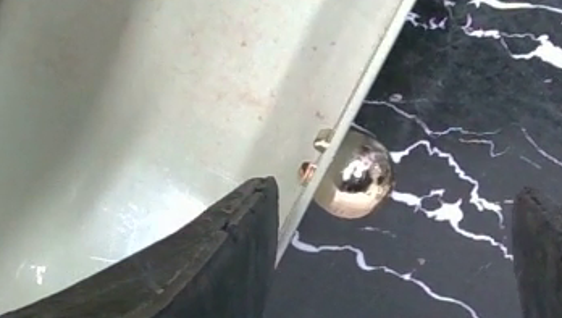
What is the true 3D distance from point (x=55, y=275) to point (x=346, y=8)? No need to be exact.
125mm
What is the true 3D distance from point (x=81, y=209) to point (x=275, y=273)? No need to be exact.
71mm
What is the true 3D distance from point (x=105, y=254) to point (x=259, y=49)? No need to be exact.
83mm
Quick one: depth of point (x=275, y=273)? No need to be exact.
262mm
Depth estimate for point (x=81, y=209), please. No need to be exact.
235mm
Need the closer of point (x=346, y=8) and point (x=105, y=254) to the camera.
point (x=346, y=8)
